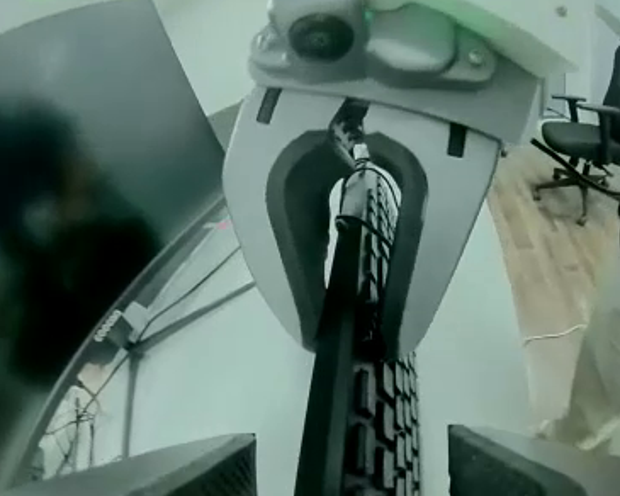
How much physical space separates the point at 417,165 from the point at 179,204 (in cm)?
36.1

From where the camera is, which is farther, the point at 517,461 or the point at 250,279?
the point at 250,279

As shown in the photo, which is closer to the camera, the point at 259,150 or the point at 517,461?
the point at 517,461

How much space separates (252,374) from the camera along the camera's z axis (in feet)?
0.85

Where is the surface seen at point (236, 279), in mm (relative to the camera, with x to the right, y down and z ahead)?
(-124, 50, 434)

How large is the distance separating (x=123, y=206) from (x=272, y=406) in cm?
29.9

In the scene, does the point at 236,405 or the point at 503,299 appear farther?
the point at 236,405

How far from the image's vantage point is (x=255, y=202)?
12.1 cm

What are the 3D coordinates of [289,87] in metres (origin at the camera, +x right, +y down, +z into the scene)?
(-0.010, -0.071, 0.110)

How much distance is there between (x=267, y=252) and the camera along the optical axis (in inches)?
4.79

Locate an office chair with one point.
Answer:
[597, 145]

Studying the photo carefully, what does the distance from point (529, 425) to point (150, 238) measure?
45.3 centimetres

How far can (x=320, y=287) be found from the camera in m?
0.12

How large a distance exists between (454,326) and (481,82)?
0.20 meters

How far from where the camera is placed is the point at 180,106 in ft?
1.23

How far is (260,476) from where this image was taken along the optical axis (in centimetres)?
16.7

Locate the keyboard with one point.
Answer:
(374, 435)

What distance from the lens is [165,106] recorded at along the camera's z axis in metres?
0.35

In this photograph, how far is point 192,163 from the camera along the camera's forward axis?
395 millimetres
